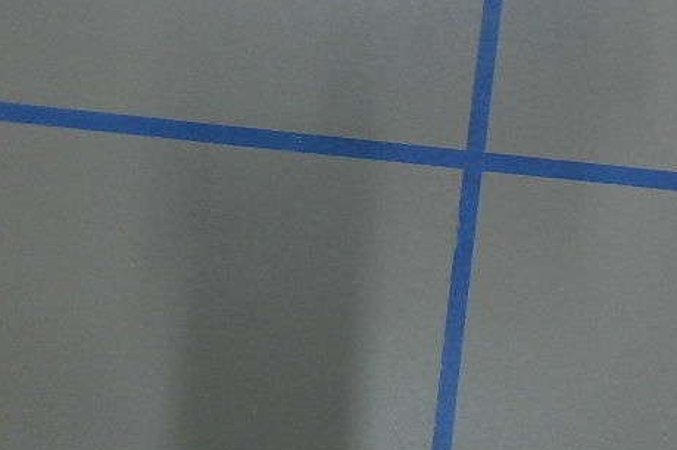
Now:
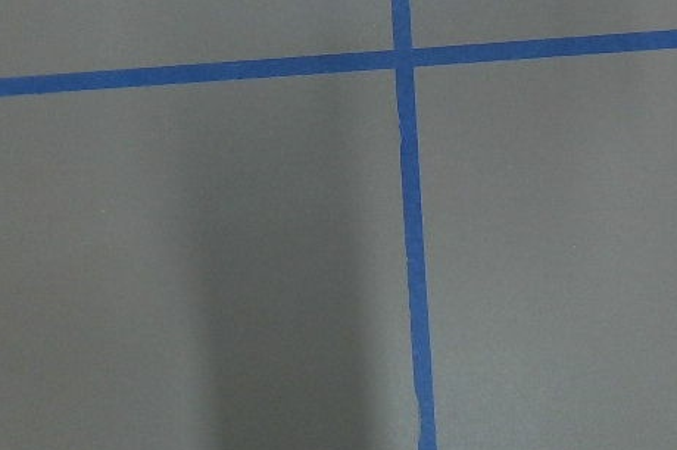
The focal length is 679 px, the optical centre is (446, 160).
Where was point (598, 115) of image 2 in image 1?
[659, 253]
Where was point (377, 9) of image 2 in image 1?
[455, 106]
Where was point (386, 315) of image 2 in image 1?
[409, 422]
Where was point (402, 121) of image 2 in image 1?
[461, 224]
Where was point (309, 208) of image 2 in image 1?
[350, 296]
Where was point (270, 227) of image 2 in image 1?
[306, 309]
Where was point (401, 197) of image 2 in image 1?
[446, 302]
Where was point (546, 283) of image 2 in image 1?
[580, 416]
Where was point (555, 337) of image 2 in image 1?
out of view
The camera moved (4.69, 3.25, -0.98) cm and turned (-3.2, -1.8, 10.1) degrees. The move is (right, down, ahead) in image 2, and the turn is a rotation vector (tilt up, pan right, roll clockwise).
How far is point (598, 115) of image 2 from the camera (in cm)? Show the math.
Match in image 1: (659, 253)
Lens distortion: small
Corrected for the turn = (659, 253) rotated by (3.2, 1.8, -10.1) degrees = (691, 175)
Shift in x = 691 - 598 = 93 px
Pixels from centre = 691 - 446 = 245 px
Depth = (focal length * move right - pixels from centre * move ahead) / shift = (679 * 4.69 - 245 * (-0.98)) / 93 = (3184.51 - (-240.1)) / 93 = 3424.61 / 93 = 36.8 cm
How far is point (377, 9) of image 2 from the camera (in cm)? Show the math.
Match in image 1: (455, 106)
Lens distortion: small
Corrected for the turn = (455, 106) rotated by (3.2, 1.8, -10.1) degrees = (463, 65)
Shift in x = 463 - 377 = 86 px
Pixels from centre = 463 - 446 = 17 px
Depth = (focal length * move right - pixels from centre * move ahead) / shift = (679 * 4.69 - 17 * (-0.98)) / 86 = (3184.51 - (-16.66)) / 86 = 3201.17 / 86 = 37.2 cm
